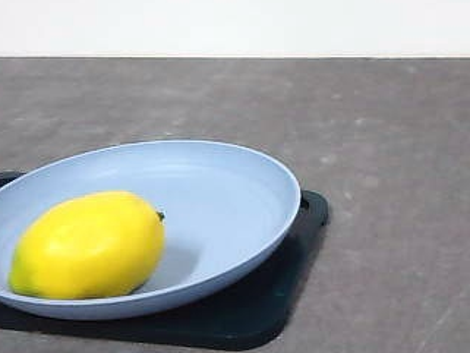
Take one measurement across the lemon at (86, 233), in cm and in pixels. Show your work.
Real size ≈ 5.5 cm
Opposite edges: (86, 195), (86, 298)
Size in pixels = 298 - 195 = 103 px
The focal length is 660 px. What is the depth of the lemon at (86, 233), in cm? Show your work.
Distance from the camera = focal length × real size / size in pixels = 660 × 5.5 / 103 = 35.2 cm
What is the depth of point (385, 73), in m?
0.702
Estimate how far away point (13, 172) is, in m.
0.515
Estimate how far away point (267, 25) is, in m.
0.752
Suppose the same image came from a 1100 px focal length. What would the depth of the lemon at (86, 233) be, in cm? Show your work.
Distance from the camera = focal length × real size / size in pixels = 1100 × 5.5 / 103 = 58.7 cm
